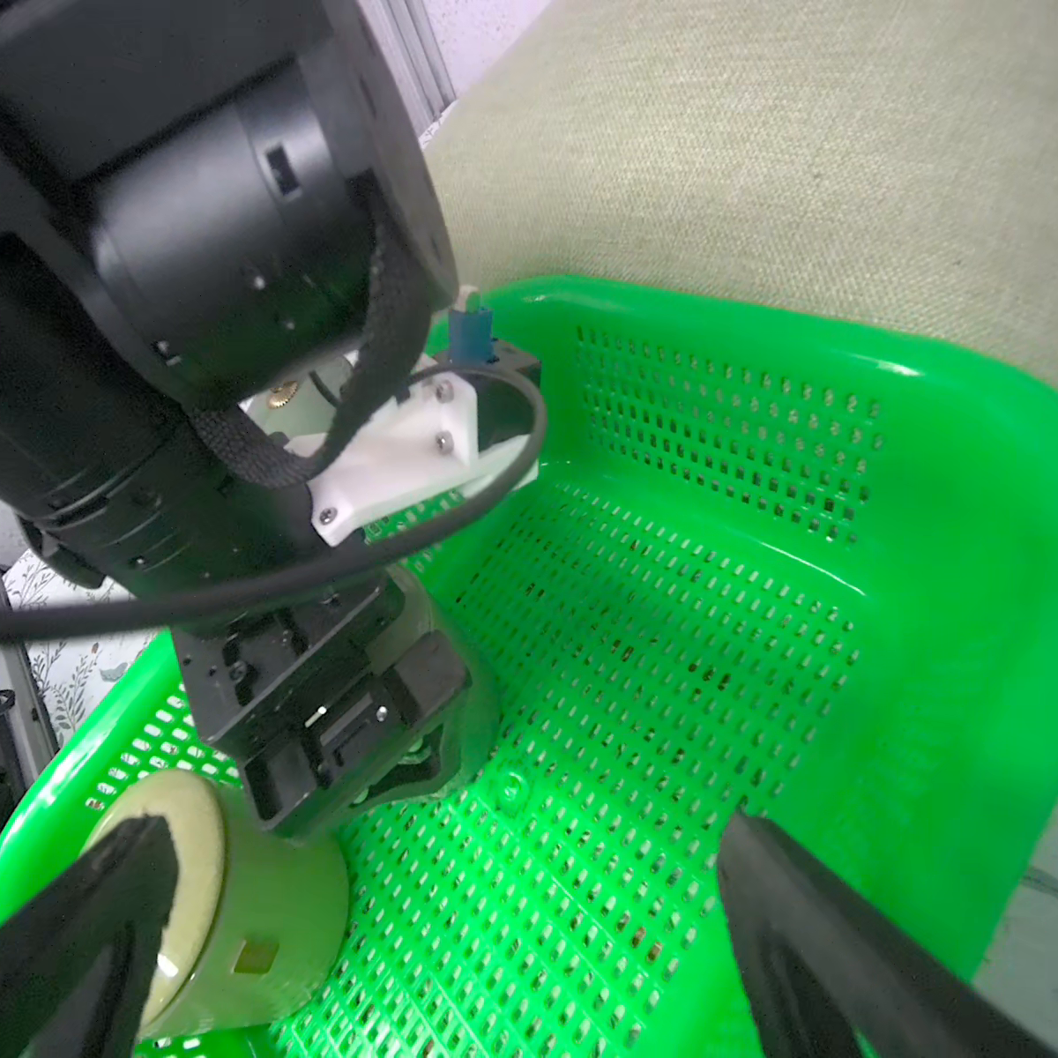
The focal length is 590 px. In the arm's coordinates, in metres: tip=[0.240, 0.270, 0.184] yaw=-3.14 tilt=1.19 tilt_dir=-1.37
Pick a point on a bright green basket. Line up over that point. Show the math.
Bright green basket: pixel (801, 600)
Where the gripper would land: (652, 956)
Gap right in the picture ≈ 0.088 m
Gap up in the picture ≈ 0.118 m
Picture right, in the arm's axes = (cos(yaw), sin(yaw)) = (cos(-3.14), sin(-3.14)) = (-1.000, -0.002)
Picture up, in the arm's axes = (-sin(yaw), cos(yaw)) = (0.002, -1.000)
Move = gap right × picture right + gap up × picture up = 0.088 × (-1.000, -0.002) + 0.118 × (0.002, -1.000) = (-0.088, -0.118) m
Target = tip + move = (0.240, 0.270) + (-0.088, -0.118) = (0.152, 0.152) m
Distance to move = √((-0.088)² + (-0.118)²) = 0.147 m
Already lined up (within 0.02 m)? 0.147 ≥ 0.02, so no
